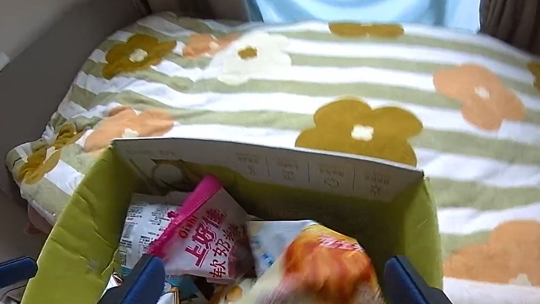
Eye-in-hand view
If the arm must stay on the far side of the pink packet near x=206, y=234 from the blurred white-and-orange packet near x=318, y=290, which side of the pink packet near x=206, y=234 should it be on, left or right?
left
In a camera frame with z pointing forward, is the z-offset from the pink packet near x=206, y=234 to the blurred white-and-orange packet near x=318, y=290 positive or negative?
negative
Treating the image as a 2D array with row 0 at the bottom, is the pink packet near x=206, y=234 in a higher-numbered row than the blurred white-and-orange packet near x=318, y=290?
yes
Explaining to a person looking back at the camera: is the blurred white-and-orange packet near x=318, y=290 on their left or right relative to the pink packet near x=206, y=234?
left
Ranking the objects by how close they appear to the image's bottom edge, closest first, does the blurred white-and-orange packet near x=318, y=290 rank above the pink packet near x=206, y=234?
yes
